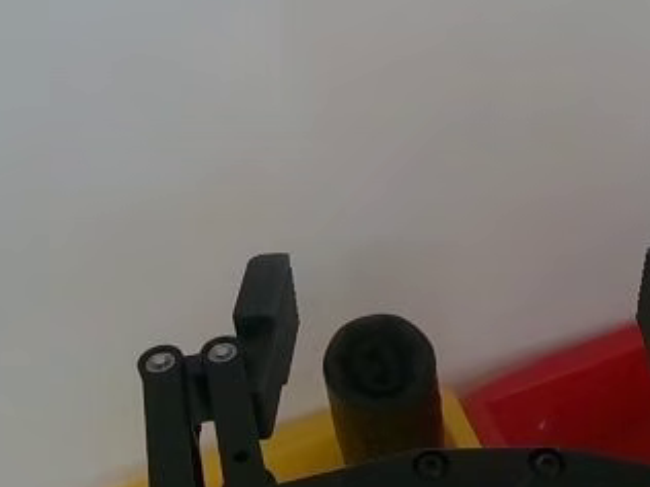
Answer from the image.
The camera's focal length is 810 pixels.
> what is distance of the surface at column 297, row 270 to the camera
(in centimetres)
36.8 centimetres.
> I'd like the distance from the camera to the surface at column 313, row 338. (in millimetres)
394 millimetres.
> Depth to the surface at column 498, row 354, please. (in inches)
16.8 inches.
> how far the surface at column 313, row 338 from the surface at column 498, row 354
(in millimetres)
104 millimetres.
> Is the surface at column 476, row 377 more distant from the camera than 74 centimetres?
No.
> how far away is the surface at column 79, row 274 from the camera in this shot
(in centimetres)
34.7 centimetres.
